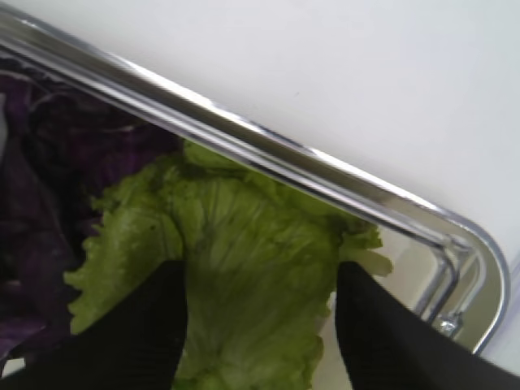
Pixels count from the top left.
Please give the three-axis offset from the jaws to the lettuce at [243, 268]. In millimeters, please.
6 millimetres left, then 0 millimetres up, then 12 millimetres forward
